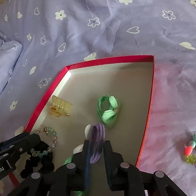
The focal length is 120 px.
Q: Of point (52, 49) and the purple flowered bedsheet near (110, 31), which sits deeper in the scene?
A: point (52, 49)
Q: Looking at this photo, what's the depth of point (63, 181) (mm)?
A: around 56 millimeters
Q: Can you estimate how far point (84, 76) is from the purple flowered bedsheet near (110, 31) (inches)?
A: around 6.8 inches
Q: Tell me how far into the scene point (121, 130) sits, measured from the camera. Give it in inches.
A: around 5.3 inches
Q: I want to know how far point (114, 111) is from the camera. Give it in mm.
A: around 145 millimeters
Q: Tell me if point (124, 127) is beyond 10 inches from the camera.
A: no
